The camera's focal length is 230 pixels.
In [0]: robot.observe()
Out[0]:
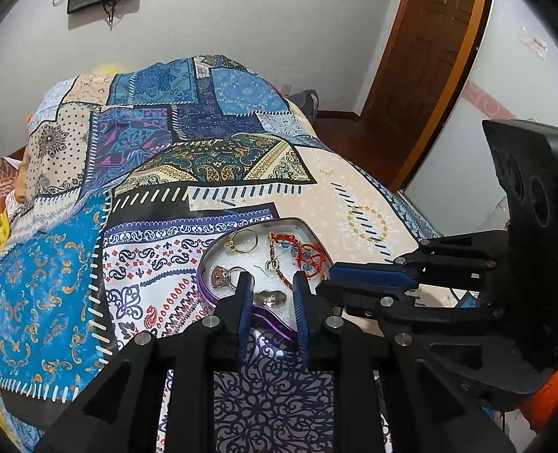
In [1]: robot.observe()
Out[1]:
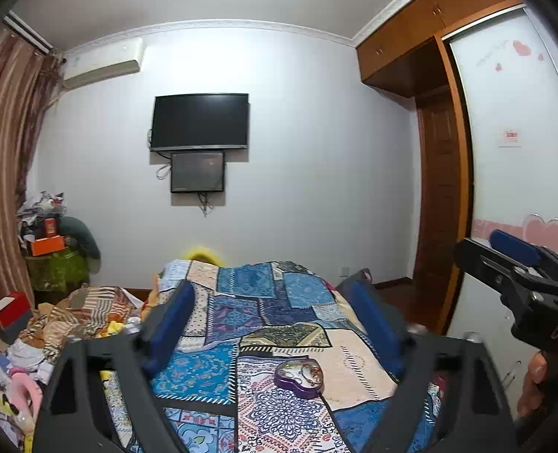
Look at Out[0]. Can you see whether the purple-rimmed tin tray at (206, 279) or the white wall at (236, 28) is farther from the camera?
The white wall is deeper.

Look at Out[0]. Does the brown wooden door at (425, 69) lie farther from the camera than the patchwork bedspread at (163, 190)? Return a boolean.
true

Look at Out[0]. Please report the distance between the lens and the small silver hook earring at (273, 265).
I'd estimate 0.167m.

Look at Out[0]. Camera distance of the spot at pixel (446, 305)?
I'd estimate 0.191m.

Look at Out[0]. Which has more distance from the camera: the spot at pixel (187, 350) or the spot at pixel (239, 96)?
The spot at pixel (239, 96) is farther.

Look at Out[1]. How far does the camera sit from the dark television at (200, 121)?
Roughly 1.443m.

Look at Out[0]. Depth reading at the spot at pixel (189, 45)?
The depth is 0.916m.

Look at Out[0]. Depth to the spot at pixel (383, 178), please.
That's 1.476m.

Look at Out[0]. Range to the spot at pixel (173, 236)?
It's about 0.176m away.

